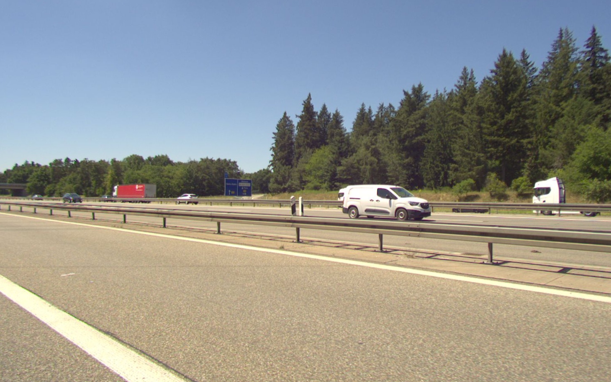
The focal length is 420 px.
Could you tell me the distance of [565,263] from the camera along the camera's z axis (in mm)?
9119

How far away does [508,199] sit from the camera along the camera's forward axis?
62.7 m

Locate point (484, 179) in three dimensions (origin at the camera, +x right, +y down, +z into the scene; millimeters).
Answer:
(34223, -2059, 79237)

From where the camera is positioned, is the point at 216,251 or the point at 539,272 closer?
the point at 539,272

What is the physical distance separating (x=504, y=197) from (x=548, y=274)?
196 ft

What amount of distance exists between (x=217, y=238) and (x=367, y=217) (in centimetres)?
919

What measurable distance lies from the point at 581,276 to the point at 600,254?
36.3 inches

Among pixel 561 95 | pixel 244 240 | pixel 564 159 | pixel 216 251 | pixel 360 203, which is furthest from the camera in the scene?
pixel 561 95

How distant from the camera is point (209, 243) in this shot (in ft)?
42.6

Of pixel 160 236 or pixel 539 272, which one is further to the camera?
pixel 160 236

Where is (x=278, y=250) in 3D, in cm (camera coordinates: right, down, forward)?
(-72, 159, 1153)

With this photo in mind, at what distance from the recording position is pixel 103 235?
649 inches

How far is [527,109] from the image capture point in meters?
76.3

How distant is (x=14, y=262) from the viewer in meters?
9.81

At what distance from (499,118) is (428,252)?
77.3 m

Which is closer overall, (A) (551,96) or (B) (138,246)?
(B) (138,246)

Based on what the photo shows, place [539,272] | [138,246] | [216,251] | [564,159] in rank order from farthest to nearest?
[564,159] → [138,246] → [216,251] → [539,272]

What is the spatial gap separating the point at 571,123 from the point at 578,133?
12.5 ft

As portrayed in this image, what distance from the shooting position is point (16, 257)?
10.7m

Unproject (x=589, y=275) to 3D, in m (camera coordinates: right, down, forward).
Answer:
(5.22, 1.52, 7.61)

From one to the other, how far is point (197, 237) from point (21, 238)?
6.50 metres

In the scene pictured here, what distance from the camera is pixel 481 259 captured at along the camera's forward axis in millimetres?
9936

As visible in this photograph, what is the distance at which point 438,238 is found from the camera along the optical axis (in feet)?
29.0
